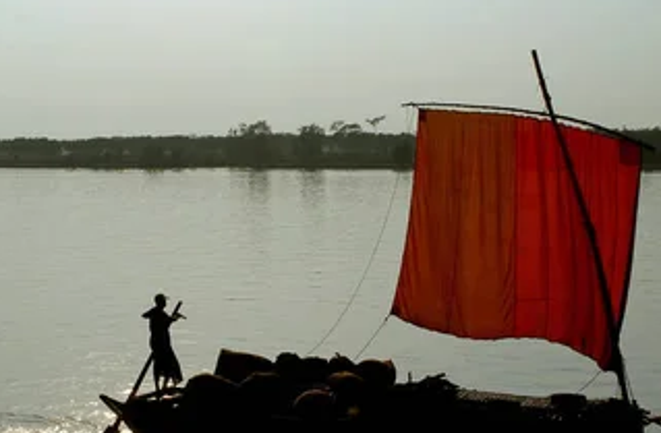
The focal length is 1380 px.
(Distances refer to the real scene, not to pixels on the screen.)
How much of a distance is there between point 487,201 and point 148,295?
29.6 meters

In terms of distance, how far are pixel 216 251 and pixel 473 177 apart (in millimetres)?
49712

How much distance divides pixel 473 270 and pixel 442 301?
950mm

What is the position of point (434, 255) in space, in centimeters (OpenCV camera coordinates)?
(202, 77, 2705)

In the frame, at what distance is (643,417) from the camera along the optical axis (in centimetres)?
2247

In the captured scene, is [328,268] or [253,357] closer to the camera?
[253,357]

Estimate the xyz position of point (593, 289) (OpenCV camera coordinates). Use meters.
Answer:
(4.81, 1.33, 25.41)

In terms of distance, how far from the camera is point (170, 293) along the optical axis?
5516 cm

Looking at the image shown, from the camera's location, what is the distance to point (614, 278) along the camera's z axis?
2516cm

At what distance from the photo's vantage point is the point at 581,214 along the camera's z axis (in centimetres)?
2522

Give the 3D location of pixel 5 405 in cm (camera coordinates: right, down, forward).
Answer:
(-749, 434, 3149)

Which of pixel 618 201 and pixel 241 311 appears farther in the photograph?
pixel 241 311

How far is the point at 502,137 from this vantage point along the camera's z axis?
86.2ft

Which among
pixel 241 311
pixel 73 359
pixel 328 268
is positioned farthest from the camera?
pixel 328 268

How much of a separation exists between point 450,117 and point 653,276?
3645 centimetres

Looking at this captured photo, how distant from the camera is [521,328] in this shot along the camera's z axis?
86.6ft

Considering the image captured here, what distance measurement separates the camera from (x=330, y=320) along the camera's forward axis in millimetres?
46958

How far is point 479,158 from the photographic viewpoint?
86.8ft

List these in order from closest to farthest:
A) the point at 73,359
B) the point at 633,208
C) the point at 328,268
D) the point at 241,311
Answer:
the point at 633,208 < the point at 73,359 < the point at 241,311 < the point at 328,268

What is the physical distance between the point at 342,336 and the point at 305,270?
20962 millimetres

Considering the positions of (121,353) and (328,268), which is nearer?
(121,353)

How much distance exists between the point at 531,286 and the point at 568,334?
1.14 m

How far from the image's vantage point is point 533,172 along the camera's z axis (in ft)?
85.4
